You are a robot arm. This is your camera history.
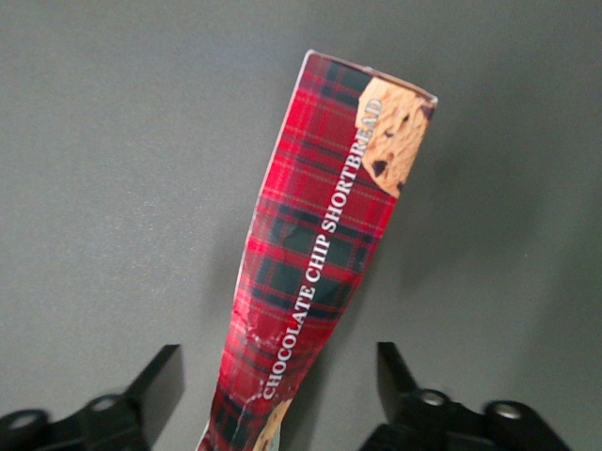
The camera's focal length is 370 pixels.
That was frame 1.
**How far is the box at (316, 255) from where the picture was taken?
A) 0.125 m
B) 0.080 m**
A)

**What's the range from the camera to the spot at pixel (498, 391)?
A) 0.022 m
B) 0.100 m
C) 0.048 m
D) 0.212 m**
D)

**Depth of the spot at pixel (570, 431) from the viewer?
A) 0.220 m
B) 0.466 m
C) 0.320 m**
A)

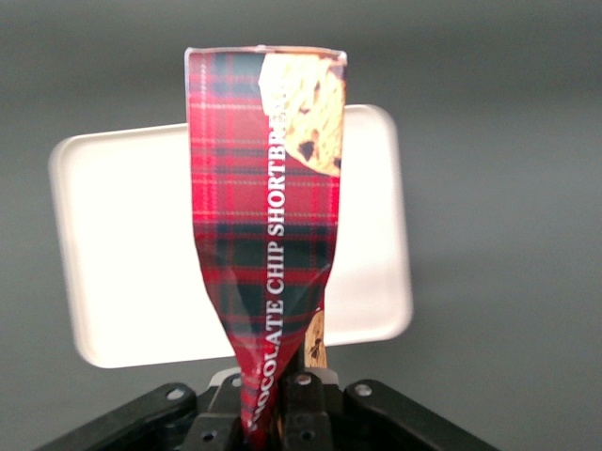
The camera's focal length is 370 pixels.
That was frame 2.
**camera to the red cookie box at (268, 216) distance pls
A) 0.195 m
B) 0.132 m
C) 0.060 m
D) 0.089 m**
D)

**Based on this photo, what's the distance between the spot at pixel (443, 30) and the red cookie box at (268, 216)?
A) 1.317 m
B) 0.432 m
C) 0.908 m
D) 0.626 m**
B)

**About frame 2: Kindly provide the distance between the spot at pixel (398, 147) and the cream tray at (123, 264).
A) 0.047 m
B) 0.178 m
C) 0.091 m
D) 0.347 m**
D)

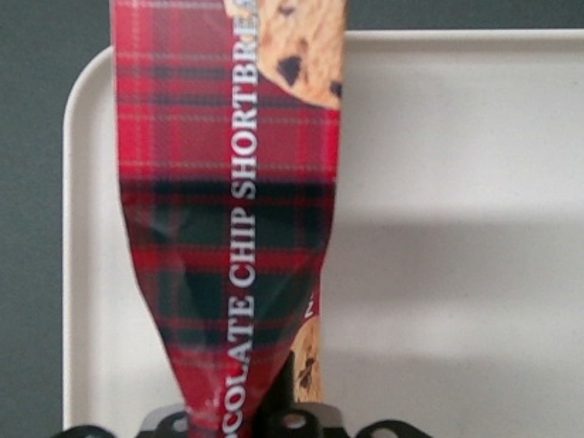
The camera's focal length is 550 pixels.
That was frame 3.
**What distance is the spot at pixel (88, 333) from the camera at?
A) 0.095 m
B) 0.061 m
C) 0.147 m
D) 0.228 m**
D)

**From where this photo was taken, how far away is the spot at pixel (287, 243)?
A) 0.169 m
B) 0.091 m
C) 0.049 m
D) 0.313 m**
B)

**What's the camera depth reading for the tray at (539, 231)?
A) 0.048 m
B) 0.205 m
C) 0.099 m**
B)

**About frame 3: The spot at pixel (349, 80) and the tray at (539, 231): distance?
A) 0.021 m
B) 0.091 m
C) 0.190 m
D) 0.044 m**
B)

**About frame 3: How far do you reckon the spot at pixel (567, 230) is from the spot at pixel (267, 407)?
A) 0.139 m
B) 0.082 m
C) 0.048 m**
A)

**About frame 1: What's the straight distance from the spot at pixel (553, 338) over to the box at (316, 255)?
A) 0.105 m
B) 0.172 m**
B)

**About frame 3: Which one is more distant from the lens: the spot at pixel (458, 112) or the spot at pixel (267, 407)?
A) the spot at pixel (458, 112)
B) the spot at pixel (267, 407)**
A)

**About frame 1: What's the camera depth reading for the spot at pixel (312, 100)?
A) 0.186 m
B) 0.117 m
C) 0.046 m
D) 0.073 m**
B)

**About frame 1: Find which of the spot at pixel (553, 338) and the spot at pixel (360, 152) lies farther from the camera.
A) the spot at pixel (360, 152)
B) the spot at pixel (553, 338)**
B)

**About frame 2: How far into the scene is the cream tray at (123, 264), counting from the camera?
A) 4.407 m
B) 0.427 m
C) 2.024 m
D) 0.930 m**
B)

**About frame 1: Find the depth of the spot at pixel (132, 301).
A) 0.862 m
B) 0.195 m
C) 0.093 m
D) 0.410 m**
B)

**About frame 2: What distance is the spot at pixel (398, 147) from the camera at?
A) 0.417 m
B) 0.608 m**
A)

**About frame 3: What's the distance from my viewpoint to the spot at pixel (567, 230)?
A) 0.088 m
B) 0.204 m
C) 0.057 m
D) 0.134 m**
B)

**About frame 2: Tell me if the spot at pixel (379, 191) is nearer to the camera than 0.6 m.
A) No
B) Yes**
B)

